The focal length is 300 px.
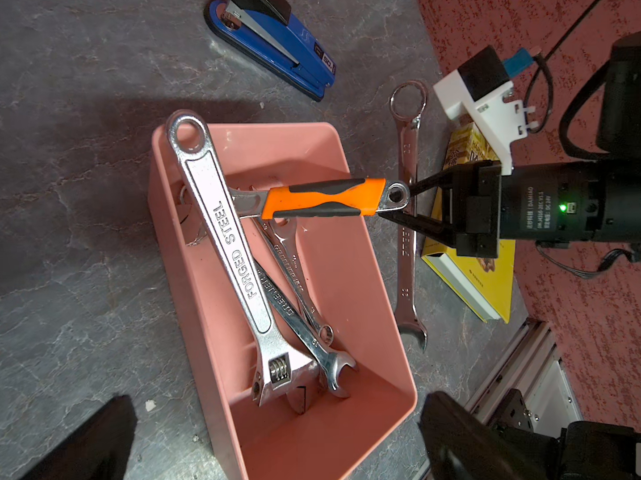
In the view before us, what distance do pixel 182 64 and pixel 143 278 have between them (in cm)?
19.5

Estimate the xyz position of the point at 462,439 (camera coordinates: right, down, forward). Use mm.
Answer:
(35, 47, 81)

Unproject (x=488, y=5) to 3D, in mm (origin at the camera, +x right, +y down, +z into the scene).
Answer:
(311, -415, 614)

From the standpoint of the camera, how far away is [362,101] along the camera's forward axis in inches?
17.52

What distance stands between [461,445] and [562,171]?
23.4 centimetres

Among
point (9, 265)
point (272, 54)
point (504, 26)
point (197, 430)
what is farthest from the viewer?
point (504, 26)

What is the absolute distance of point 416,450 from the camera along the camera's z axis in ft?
1.223

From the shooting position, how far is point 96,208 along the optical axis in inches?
8.07

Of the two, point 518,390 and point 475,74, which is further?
point 518,390

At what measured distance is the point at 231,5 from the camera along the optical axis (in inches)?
11.50

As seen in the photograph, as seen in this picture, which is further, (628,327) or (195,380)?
(628,327)

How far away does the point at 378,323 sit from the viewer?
272 millimetres

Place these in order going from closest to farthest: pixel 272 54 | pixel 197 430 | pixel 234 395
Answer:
pixel 197 430 → pixel 234 395 → pixel 272 54

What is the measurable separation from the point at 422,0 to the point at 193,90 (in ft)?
2.083

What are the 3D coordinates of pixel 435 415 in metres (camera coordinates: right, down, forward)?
(0.033, 0.048, 0.094)

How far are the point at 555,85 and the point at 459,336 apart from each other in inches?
17.74

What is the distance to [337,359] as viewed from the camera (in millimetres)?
284

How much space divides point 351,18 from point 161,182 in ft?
1.442

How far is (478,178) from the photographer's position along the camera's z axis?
0.251 meters

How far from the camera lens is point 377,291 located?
267 mm

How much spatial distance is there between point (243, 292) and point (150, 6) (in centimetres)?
26.9

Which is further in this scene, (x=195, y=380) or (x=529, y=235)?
(x=529, y=235)

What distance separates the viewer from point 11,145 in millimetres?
178
